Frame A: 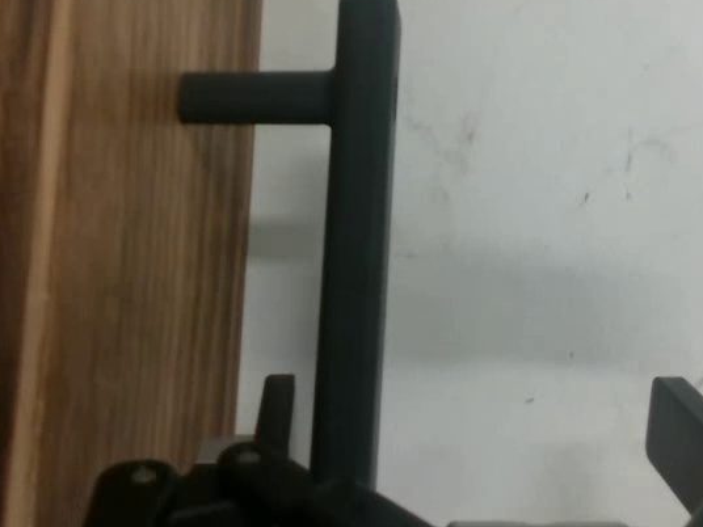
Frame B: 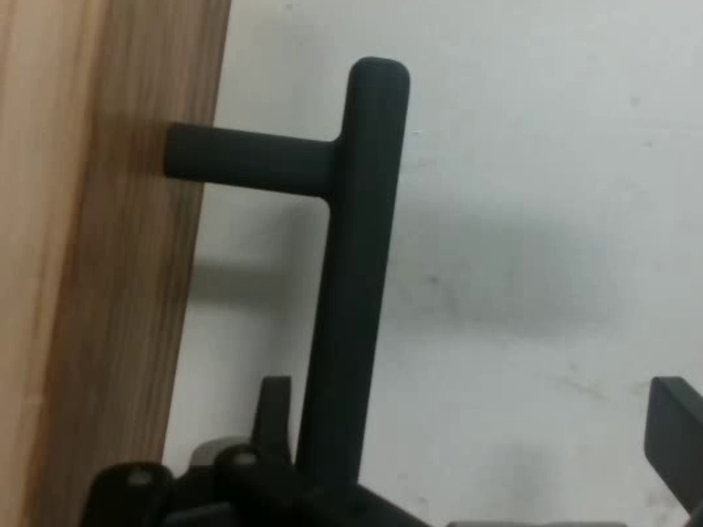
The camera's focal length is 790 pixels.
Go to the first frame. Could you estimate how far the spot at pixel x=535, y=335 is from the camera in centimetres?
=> Roughly 25.2 cm from the viewpoint.
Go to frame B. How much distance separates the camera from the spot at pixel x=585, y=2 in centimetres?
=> That's 26.7 cm.
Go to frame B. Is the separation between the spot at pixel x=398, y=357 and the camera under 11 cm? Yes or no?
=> no
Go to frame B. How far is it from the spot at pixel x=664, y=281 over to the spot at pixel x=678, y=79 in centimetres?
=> Roughly 6.7 cm in a straight line.
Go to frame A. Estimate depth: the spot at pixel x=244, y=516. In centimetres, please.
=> Roughly 12.4 cm.
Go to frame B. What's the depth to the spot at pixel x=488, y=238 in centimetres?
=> 26.2 cm from the camera.
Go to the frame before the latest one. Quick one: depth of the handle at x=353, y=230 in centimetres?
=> I'd say 19.7 cm.
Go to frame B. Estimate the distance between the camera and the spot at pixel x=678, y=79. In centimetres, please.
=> Somewhere near 26.6 cm.
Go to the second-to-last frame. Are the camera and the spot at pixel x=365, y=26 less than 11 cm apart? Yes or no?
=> no
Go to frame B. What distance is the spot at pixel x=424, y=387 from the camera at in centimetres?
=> 25.8 cm, roughly.
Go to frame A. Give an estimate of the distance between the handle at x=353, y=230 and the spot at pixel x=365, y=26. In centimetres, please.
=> Roughly 5.2 cm.
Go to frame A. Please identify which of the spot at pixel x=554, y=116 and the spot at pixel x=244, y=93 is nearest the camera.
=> The closer one is the spot at pixel x=244, y=93.
